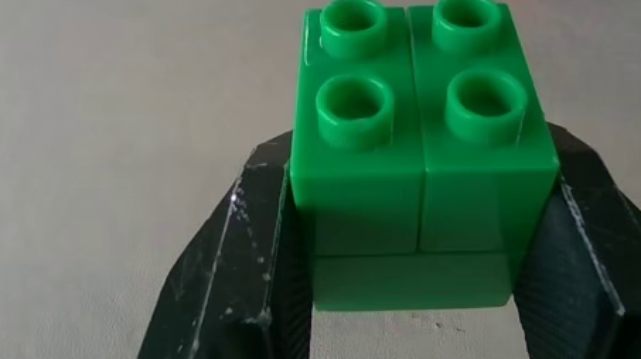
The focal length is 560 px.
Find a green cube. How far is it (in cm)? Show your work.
Position in the image: (357, 161)
Edges: (295, 125), (418, 125)
Span in pixels = 418 − 295 = 123 px
Physical span ≈ 1.6 cm
Depth = focal length × physical span / span in pixels = 560 × 1.6 / 123 = 7.3 cm
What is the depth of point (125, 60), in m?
0.179
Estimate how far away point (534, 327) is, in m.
0.078
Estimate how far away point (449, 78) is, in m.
0.076
